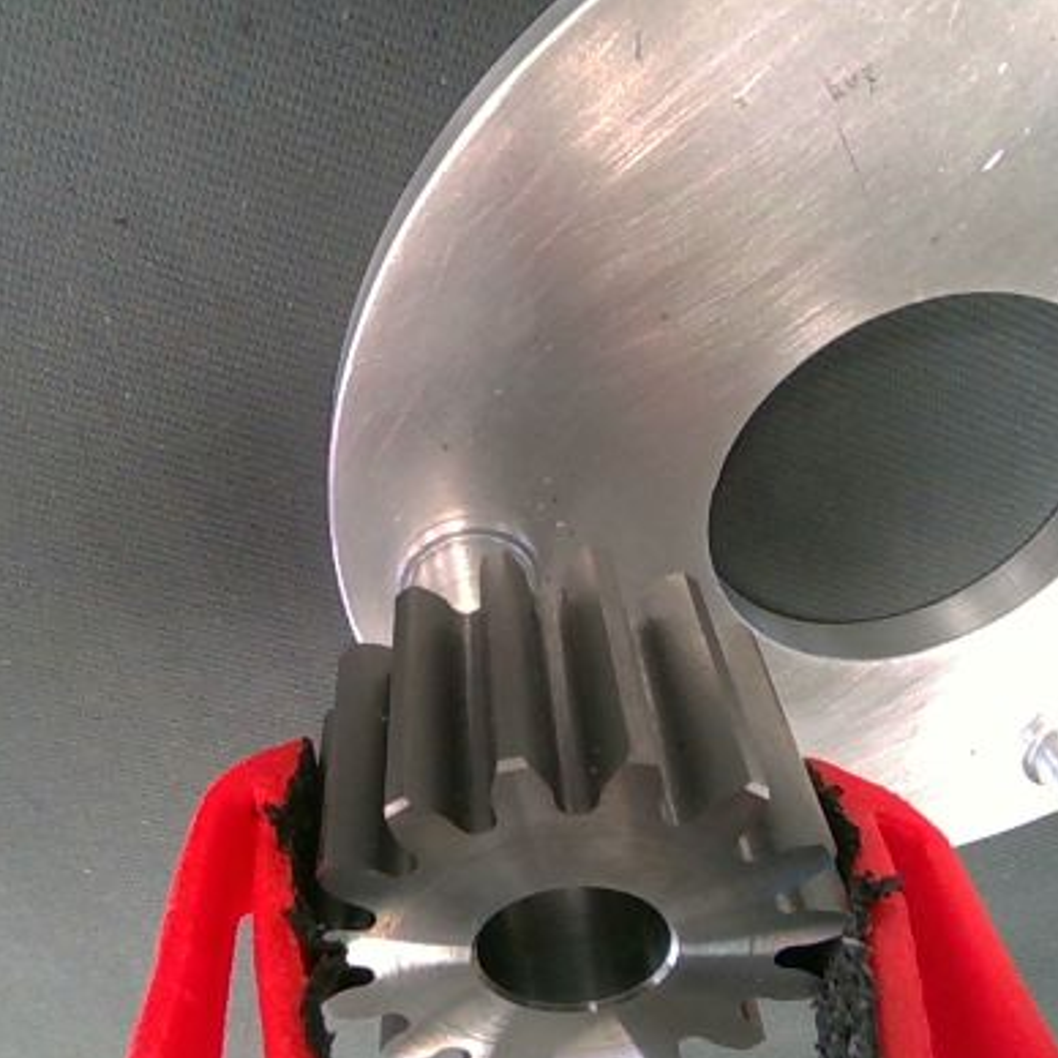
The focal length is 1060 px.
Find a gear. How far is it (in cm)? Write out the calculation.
Pixel: (579, 835)
Opposite edges: (324, 832), (823, 817)
Apparent size = √((823 - 324)² + (832 - 817)²) = 499 px
Real size ≈ 3.7 cm
Depth = focal length × real size / apparent size = 1060 × 3.7 / 499 = 7.9 cm
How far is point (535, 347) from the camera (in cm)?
10.8
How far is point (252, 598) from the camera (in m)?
0.130
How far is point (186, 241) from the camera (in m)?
0.105
